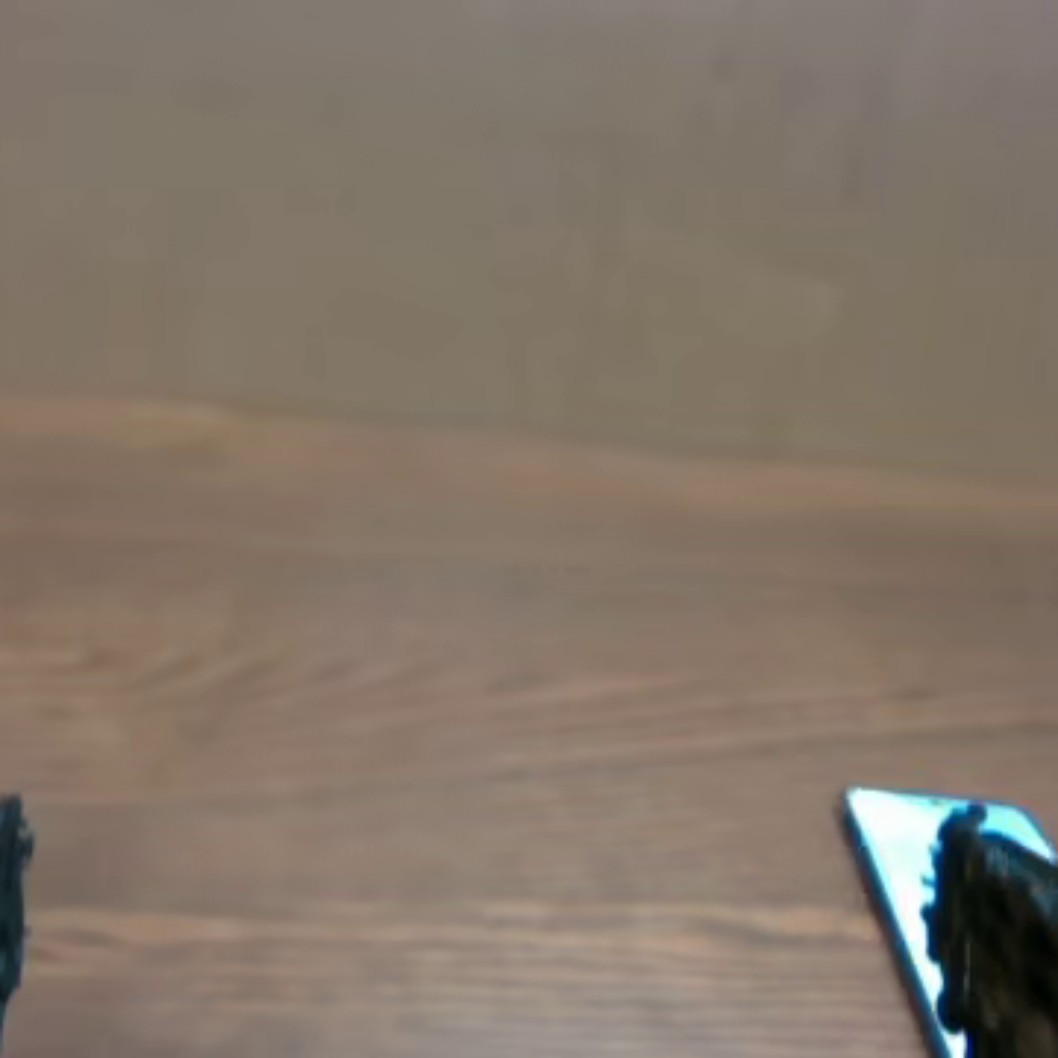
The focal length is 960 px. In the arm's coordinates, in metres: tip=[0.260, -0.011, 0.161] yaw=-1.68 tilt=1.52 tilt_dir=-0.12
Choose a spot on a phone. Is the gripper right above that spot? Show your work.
Phone: pixel (897, 853)
Spot straight below the gripper: below the image
Offset right in the image ≈ 0.175 m
Offset up in the image ≈ 0.174 m
Image right, in the arm's axes = (cos(yaw), sin(yaw)) = (cos(-1.68), sin(-1.68)) = (-0.109, -0.994)
Image up, in the arm's axes = (-sin(yaw), cos(yaw)) = (0.994, -0.109)
Move = offset right × image right + offset up × image up = 0.175 × (-0.109, -0.994) + 0.174 × (0.994, -0.109) = (0.154, -0.193) m
New position = tip + move = (0.260, -0.011) + (0.154, -0.193) = (0.414, -0.204) m
Length of the move = √(0.154² + (-0.193)²) = 0.247 m
Lined up (within 0.02 m)? 0.247 ≥ 0.02, so no
